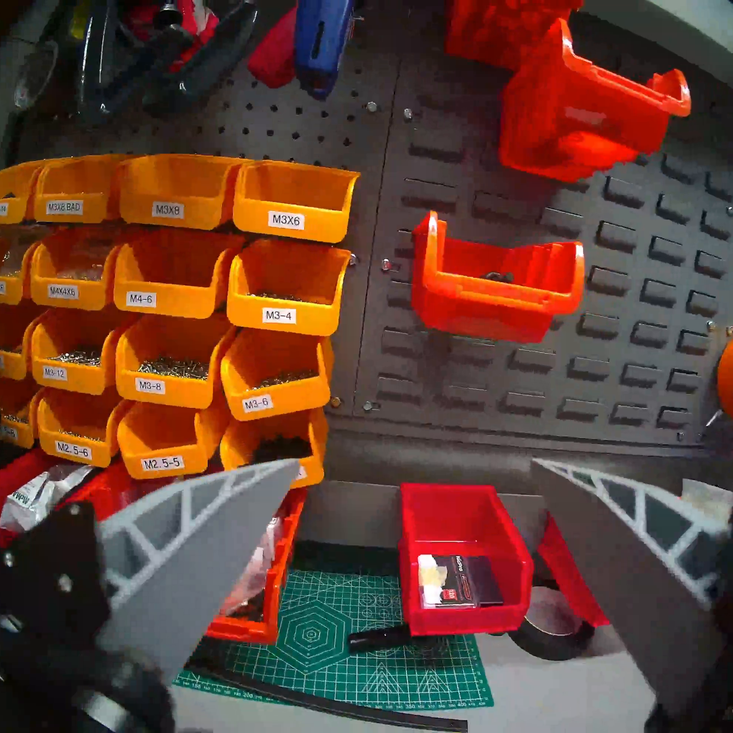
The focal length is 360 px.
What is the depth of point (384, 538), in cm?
39.6
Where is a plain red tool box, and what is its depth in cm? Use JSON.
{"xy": [453, 512], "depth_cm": 39.4}
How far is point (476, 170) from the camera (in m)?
0.343
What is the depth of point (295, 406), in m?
0.302
